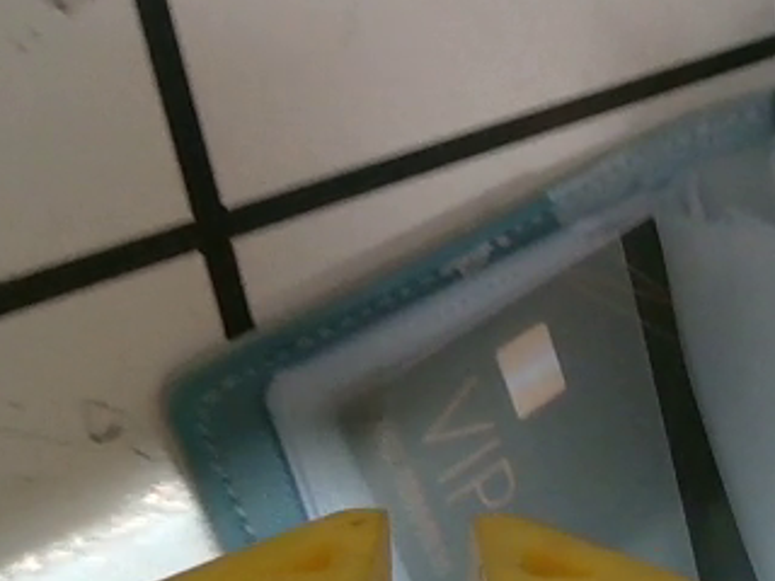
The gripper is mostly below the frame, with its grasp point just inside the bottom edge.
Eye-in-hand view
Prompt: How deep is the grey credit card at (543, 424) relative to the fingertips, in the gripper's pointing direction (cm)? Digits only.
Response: 3.9

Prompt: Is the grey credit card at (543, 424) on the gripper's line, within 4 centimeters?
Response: yes

